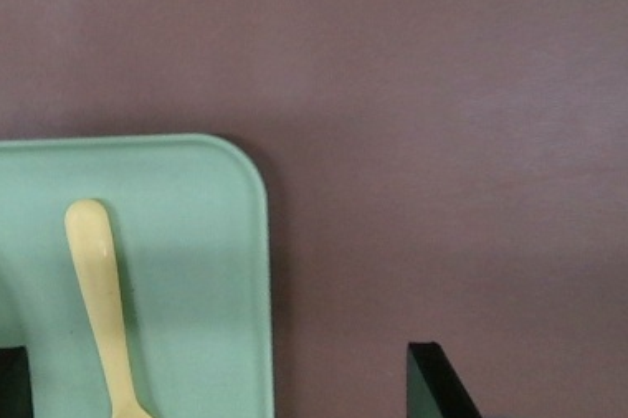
Query: so is the fork at 111,351 left of the tool tip or what
Write 1 for yes and 0 for no.
Result: 1
